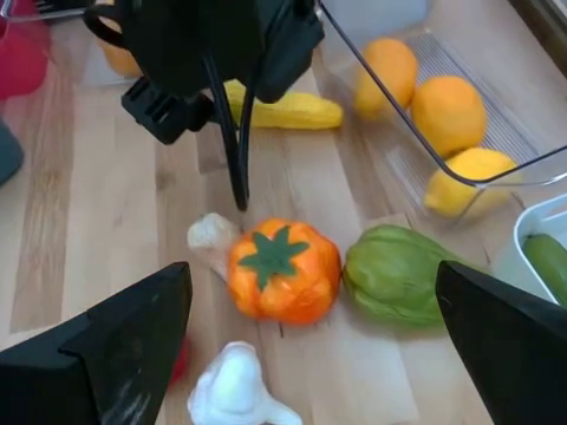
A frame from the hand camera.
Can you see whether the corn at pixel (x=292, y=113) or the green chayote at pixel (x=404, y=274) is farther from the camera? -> Looks like the corn.
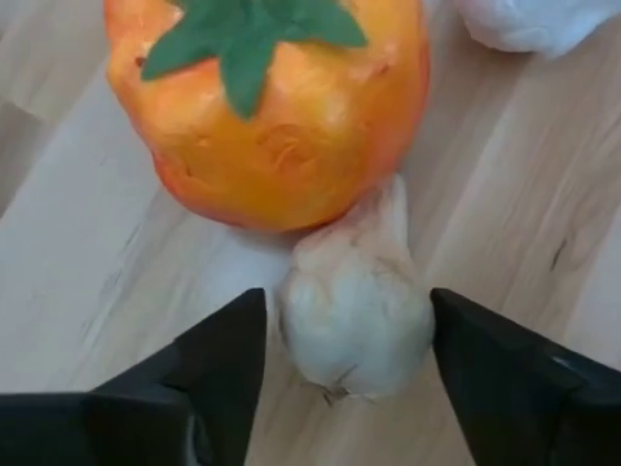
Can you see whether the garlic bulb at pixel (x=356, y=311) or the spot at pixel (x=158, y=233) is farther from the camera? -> Looks like the spot at pixel (x=158, y=233).
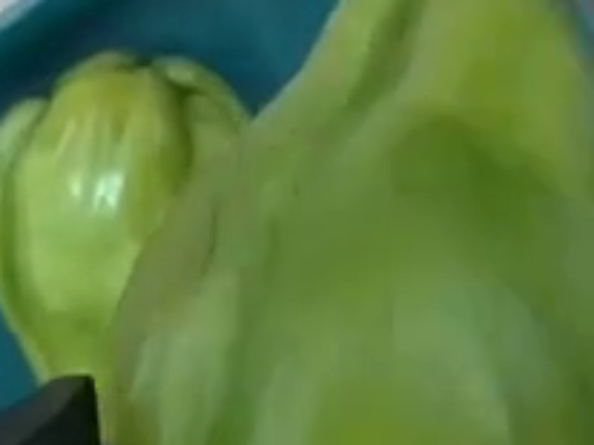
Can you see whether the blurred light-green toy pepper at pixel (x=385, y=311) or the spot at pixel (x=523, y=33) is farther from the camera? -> Looks like the spot at pixel (x=523, y=33).
